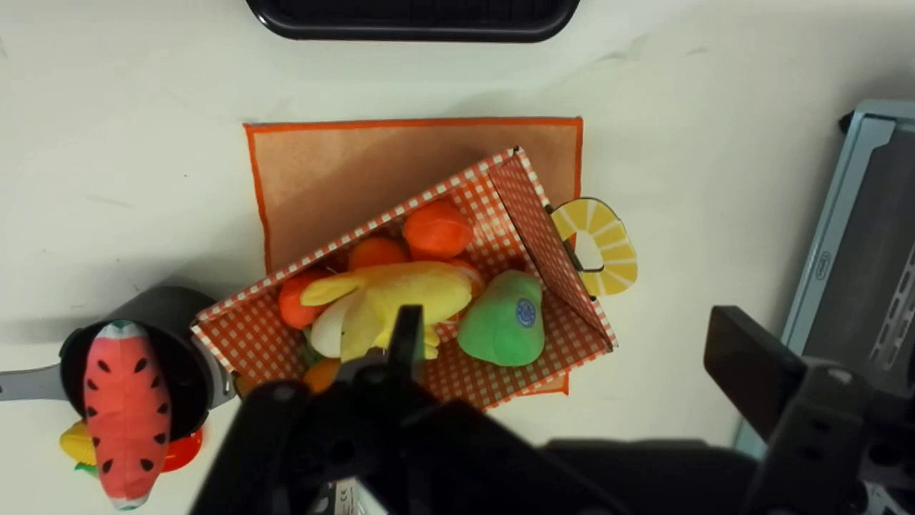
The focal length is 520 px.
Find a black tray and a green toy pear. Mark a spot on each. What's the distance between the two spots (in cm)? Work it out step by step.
Black tray: at (415, 31), depth ≈ 38.5 cm
Green toy pear: at (503, 322), depth ≈ 39.4 cm
Gap across the image ≈ 22.4 cm
Depth gap = 39.4 - 38.5 = 0.9 cm
Distance = sqrt(gap across the image^2 + depth gap^2) = sqrt(22.4^2 + 0.9^2) = 22.4 cm
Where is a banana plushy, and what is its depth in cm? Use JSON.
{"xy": [428, 282], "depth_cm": 38.4}
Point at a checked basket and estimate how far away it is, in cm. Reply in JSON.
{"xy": [545, 243], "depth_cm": 40.3}
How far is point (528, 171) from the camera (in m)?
0.351
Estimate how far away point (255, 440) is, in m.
0.095
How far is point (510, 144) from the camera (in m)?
0.440
